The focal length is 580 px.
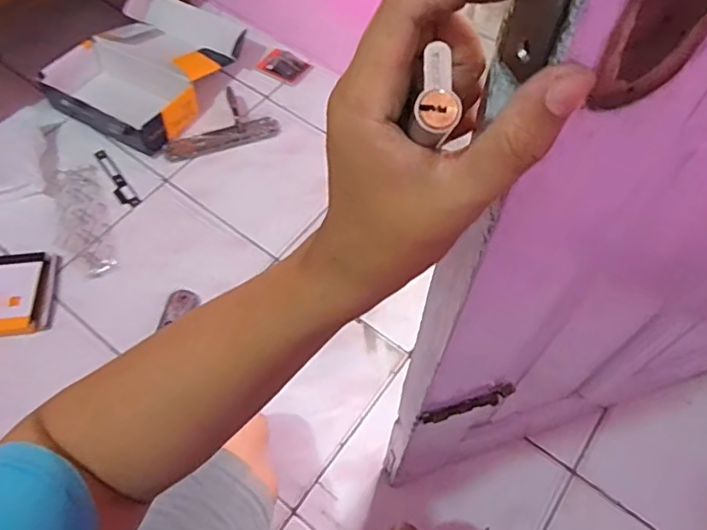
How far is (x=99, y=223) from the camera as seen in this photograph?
1.119m

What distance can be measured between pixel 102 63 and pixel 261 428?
37.37 inches

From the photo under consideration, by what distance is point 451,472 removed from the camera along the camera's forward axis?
34.77 inches

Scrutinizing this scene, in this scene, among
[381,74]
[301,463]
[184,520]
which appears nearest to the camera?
[381,74]

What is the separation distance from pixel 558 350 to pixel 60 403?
1.423 ft

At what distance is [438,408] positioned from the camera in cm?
55.0

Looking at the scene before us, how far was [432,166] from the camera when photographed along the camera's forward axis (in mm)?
214

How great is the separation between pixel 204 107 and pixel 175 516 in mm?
865

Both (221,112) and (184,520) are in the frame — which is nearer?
(184,520)

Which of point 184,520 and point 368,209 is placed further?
point 184,520

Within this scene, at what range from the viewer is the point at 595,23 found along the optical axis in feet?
0.572

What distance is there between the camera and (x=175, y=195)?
1159 millimetres

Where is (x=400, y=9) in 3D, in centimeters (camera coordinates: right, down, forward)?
(1.6, -9.1, 19.8)

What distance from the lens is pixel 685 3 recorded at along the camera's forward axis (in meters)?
0.183

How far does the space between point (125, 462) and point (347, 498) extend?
2.046ft

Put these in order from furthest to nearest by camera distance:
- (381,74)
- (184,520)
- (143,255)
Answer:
1. (143,255)
2. (184,520)
3. (381,74)

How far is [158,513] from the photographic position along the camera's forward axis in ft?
2.082

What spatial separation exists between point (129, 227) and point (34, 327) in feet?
0.793

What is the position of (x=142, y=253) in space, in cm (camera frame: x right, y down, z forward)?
(-41.2, -2.7, 111.7)

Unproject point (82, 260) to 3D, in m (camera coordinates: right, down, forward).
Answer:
(-0.511, -0.013, 1.080)

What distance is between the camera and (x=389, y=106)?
0.210 metres

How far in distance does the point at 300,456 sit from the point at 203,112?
74.6 centimetres
